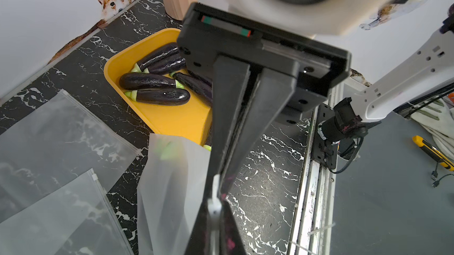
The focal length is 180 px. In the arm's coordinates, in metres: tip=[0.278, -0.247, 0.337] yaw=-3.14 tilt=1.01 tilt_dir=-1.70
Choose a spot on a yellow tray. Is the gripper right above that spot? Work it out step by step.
Yellow tray: at (185, 120)
Where the gripper would land: (184, 218)
Offset right in the picture: about -0.016 m
Offset up in the picture: about 0.206 m
Picture right, in the arm's axes = (cos(yaw), sin(yaw)) = (cos(-3.14), sin(-3.14)) = (-1.000, -0.002)
Picture up, in the arm's axes = (-sin(yaw), cos(yaw)) = (0.002, -1.000)
Move = offset right * picture right + offset up * picture up = -0.016 * (-1.000, -0.002) + 0.206 * (0.002, -1.000) = (0.016, -0.206) m
New position = tip + move = (0.278, -0.247) + (0.016, -0.206) = (0.294, -0.453) m
Distance to move = sqrt(0.016^2 + (-0.206)^2) = 0.207 m
Lined up (within 0.02 m)? 0.207 >= 0.02, so no
